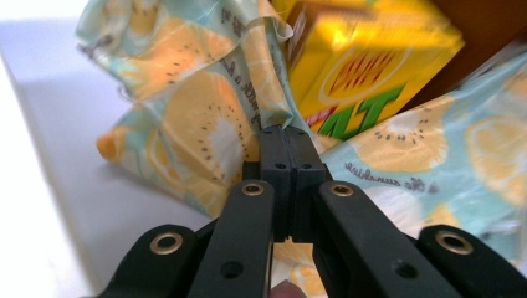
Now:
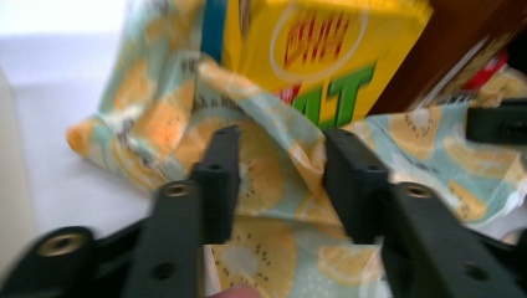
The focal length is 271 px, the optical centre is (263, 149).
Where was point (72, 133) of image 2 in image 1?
[105, 141]
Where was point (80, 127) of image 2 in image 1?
[112, 135]
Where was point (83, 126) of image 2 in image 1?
[116, 134]
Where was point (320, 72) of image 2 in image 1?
[356, 95]
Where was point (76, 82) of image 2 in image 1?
[85, 78]
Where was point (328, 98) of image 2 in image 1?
[357, 114]
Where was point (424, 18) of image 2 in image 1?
[455, 48]
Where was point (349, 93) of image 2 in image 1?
[376, 109]
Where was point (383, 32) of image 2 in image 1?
[418, 62]
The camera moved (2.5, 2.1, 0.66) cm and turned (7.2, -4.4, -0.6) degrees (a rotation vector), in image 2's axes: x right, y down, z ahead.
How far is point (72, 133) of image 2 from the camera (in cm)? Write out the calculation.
Match in image 1: (105, 141)
Lens distortion: small
With the camera's turn undone = (105, 141) rotated by (-7.2, 4.4, 0.6) degrees = (131, 173)
Disparity in x = 131 − 72 = 59 px
Pixels from centre = 131 − 263 = -132 px
Depth = (focal length × move right − pixels from centre × move ahead) / disparity = (271 × 2.5 − (-132) × 0.66) / 59 = (677.5 − (-87.12)) / 59 = 764.62 / 59 = 13.0 cm
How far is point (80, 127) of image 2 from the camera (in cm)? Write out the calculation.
Match in image 1: (112, 135)
Lens distortion: small
With the camera's turn undone = (112, 135) rotated by (-7.2, 4.4, 0.6) degrees = (138, 168)
Disparity in x = 138 − 80 = 58 px
Pixels from centre = 138 − 263 = -125 px
Depth = (focal length × move right − pixels from centre × move ahead) / disparity = (271 × 2.5 − (-125) × 0.66) / 58 = (677.5 − (-82.5)) / 58 = 760 / 58 = 13.1 cm
